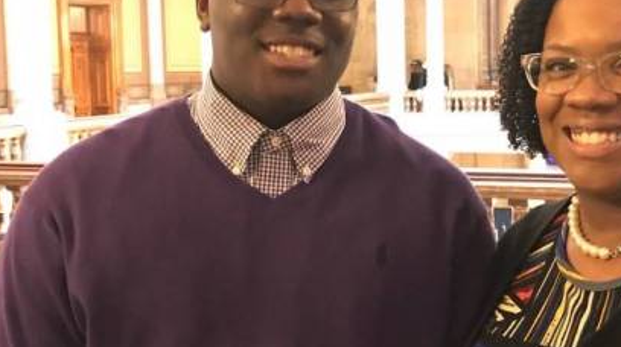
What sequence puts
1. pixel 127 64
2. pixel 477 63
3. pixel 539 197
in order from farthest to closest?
1. pixel 477 63
2. pixel 127 64
3. pixel 539 197

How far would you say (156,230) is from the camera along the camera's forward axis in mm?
1468

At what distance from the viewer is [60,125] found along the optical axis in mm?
12286

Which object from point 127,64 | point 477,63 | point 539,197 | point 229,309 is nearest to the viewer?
point 229,309

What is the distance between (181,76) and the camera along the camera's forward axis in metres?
20.5

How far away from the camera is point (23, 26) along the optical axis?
11315 millimetres

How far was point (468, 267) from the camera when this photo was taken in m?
1.61

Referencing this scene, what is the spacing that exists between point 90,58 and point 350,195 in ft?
58.6

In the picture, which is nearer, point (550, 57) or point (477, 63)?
point (550, 57)

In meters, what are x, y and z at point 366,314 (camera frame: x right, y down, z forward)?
(0.08, 0.21, 1.45)

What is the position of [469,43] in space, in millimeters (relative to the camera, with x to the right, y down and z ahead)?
(4158, -3410, 24758)

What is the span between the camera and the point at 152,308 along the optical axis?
4.77 feet

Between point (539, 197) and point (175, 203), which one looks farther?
point (539, 197)

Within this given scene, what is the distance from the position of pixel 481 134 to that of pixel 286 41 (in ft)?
59.5

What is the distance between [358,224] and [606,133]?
1.32 feet

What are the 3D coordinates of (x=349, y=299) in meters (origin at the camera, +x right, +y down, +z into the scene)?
(0.06, 0.19, 1.43)

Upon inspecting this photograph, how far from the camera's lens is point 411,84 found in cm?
2352

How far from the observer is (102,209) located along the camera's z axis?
58.0 inches

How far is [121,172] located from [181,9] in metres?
19.3

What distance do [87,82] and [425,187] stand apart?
17.8 metres

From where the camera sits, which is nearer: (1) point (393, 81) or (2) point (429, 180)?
(2) point (429, 180)

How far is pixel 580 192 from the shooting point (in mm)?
1532

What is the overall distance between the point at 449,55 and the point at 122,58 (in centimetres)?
961
